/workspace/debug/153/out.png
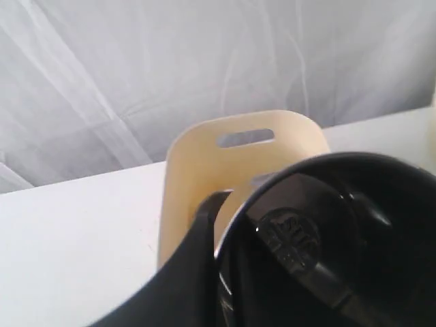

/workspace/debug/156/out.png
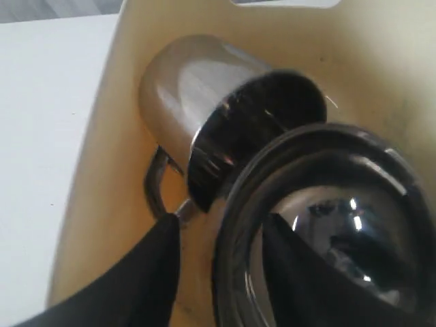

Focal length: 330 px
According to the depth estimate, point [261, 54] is 293 millimeters from the camera.
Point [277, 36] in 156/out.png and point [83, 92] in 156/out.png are 201 millimeters apart.
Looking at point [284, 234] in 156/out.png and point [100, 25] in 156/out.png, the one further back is point [100, 25] in 156/out.png.
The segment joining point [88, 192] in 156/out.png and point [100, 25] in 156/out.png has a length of 272 millimeters.
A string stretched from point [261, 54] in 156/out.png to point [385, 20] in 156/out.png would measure 101 millimeters.
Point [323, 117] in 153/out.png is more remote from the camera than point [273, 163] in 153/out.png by 155 millimeters.
